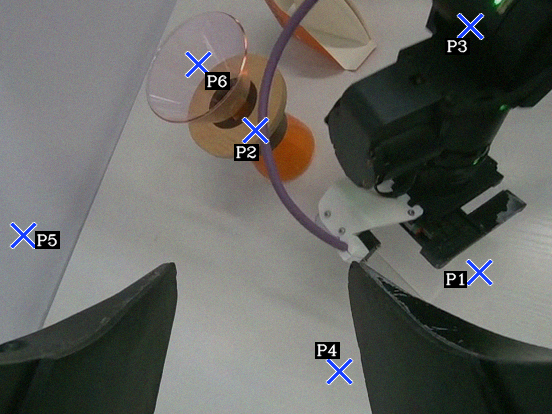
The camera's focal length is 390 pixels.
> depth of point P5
Somewhere near 627 mm.
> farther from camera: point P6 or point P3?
Point P6, I'd say.
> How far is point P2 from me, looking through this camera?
I'd estimate 408 mm.
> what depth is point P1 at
Maybe 409 mm.
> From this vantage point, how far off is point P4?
Approximately 440 mm.
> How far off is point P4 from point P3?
About 366 mm apart.
